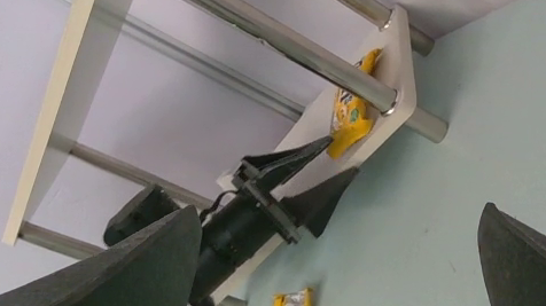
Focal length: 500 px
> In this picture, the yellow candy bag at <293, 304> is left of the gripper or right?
Left.
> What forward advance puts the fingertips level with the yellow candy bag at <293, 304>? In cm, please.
14.8cm.
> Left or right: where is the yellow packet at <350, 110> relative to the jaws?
Right.
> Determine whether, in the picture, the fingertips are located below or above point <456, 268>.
Above.
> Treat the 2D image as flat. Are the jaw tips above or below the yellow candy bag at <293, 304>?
Above.
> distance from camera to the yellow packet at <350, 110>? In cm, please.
51.2cm.
